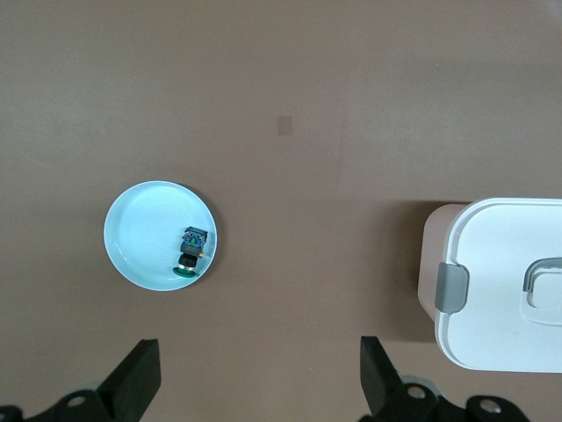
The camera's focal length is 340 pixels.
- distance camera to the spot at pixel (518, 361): 45 cm
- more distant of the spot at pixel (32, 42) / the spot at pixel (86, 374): the spot at pixel (86, 374)
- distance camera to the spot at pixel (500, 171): 57 cm
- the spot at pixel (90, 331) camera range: 60 cm
